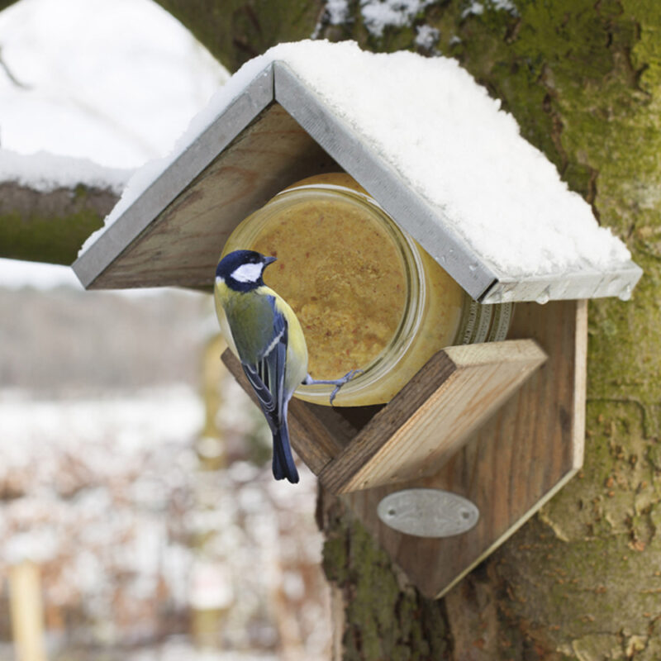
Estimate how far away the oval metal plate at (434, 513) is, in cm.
110.3
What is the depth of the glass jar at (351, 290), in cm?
103.5
